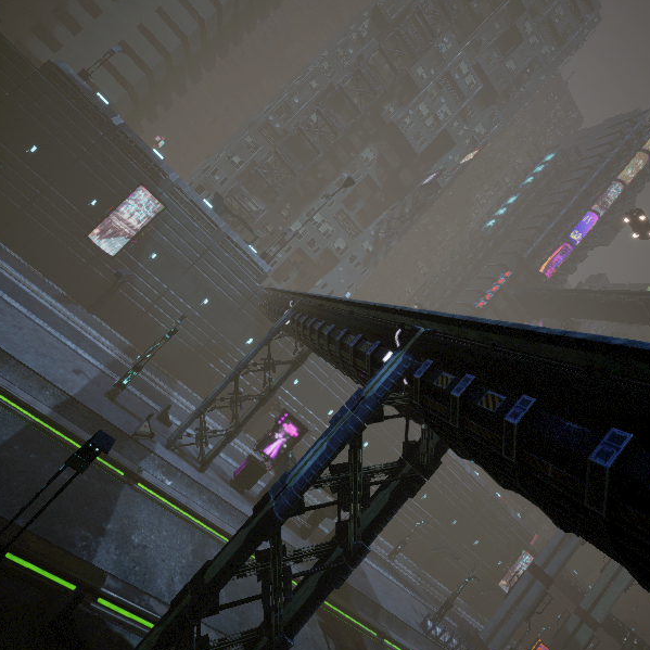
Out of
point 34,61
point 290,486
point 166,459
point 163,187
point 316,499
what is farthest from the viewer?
point 34,61

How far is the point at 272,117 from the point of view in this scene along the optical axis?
150ft

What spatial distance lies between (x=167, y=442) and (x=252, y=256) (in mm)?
19448

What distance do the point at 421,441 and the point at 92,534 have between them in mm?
13026

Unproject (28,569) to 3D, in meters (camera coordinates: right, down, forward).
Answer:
(-8.87, 7.30, 10.16)

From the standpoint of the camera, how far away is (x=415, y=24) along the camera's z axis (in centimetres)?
5128

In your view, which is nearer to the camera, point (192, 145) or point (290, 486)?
point (290, 486)

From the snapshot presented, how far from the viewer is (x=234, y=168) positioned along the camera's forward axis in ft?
148

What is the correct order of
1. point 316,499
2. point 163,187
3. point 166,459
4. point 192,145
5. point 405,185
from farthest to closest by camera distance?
point 192,145 → point 405,185 → point 316,499 → point 163,187 → point 166,459

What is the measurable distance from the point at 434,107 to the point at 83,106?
143 feet

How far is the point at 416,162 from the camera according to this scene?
2101 inches

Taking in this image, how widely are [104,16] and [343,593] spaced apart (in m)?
61.4

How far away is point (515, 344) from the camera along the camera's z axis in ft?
22.0

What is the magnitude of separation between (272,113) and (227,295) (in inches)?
1111

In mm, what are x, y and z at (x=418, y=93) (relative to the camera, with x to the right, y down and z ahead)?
(12939, -32201, 48814)

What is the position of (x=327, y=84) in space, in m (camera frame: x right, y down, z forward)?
(0.24, -32.63, 47.20)

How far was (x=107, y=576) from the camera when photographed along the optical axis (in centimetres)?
1129

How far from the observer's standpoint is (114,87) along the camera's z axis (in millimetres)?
39924

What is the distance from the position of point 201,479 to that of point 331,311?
13499 millimetres

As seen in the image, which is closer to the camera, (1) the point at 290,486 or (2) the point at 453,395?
(2) the point at 453,395

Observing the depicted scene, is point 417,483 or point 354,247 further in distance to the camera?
point 354,247

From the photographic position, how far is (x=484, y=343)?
7.67 m

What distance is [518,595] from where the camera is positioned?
34.8 meters
